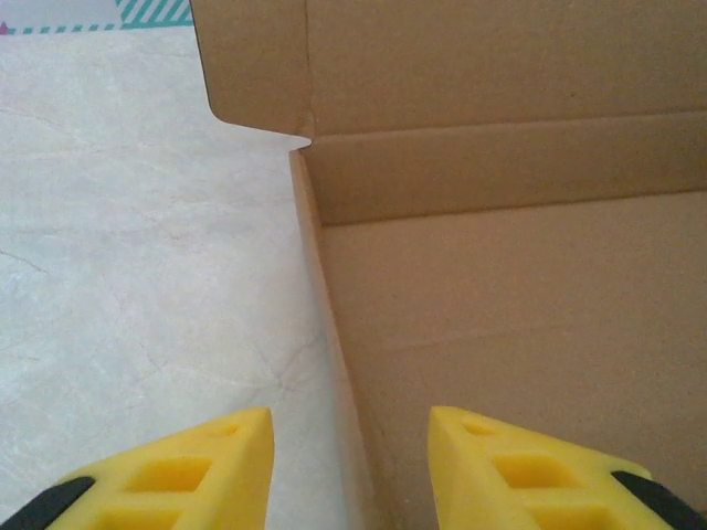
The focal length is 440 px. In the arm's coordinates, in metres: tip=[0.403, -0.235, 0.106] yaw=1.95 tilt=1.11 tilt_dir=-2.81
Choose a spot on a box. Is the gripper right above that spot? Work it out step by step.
Box: pixel (499, 177)
Where the gripper would land: (330, 500)
Gap right in the image ≈ 0.085 m
Gap up in the image ≈ 0.147 m
Image right, in the arm's axes = (cos(yaw), sin(yaw)) = (cos(1.95), sin(1.95)) = (-0.370, 0.929)
Image up, in the arm's axes = (-sin(yaw), cos(yaw)) = (-0.929, -0.370)
Move = gap right * image right + gap up * image up = 0.085 * (-0.370, 0.929) + 0.147 * (-0.929, -0.370) = (-0.168, 0.025) m
Goal = tip + move = (0.403, -0.235) + (-0.168, 0.025) = (0.235, -0.210) m
Length of the move = sqrt((-0.168)^2 + 0.025^2) = 0.170 m
Lined up (within 0.02 m)? 0.170 >= 0.02, so no
